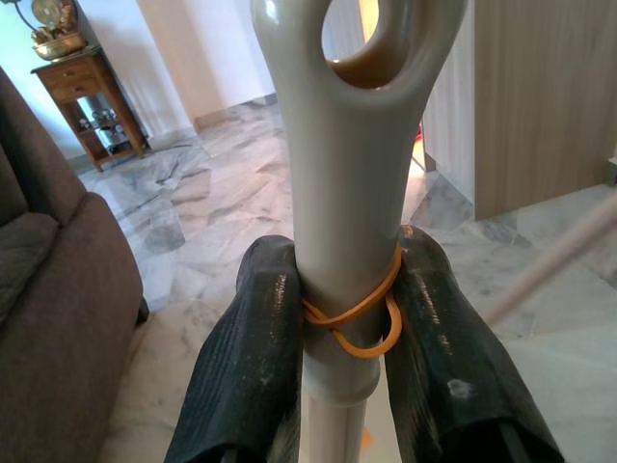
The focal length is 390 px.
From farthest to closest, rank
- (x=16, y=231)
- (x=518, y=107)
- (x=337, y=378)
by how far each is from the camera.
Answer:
1. (x=518, y=107)
2. (x=16, y=231)
3. (x=337, y=378)

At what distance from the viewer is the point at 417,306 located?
6.5cm

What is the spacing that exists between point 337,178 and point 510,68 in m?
1.16

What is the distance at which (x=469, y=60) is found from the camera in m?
1.04

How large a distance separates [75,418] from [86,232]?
0.43 meters

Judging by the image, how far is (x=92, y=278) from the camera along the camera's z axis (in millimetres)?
966

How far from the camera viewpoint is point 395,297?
0.07 metres

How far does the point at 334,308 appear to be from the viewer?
77 mm

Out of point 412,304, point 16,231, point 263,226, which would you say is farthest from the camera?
point 263,226

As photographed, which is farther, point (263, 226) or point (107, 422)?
point (263, 226)

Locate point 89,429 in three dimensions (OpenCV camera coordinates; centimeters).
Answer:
(-48.2, 43.9, 86.0)

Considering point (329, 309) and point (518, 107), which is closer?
point (329, 309)

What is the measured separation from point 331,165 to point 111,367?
42.90 inches

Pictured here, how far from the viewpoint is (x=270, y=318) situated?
6.1cm

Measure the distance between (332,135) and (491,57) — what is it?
3.694ft

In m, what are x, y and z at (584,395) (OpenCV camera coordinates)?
(0.586, 0.355, 0.833)

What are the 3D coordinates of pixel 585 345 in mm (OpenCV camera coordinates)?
(631, 266, 893)

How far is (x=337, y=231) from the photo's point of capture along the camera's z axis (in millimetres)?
69

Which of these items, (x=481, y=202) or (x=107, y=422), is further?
(x=481, y=202)

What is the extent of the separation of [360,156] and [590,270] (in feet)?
4.02

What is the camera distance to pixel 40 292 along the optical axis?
2.776 feet

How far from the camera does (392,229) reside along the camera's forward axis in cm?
7.3

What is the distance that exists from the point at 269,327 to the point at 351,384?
0.146ft
